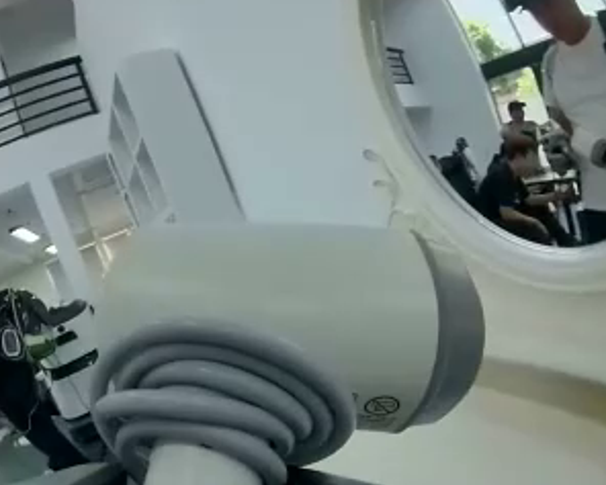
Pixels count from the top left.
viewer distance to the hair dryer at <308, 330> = 0.082 m
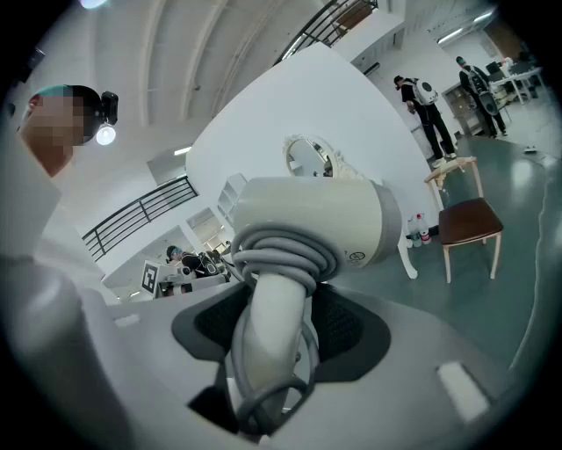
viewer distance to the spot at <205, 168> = 2.626 m
